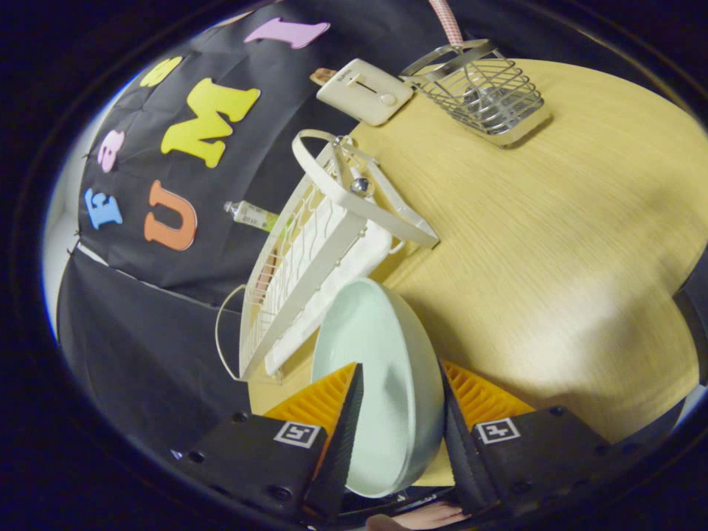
Camera-wise, point <259, 215> or point <482, 355>, which is closer?
point <482, 355>
Which is nearest the camera out of point <217, 179> and point <571, 139>?
point <571, 139>
How much distance separates the camera from point <323, 391>?
10.5 centimeters
How far does point <401, 101> lie from the point of view of this shot?
33.8 centimeters
Point <217, 179> and point <401, 101>: distance?
69.1 centimeters
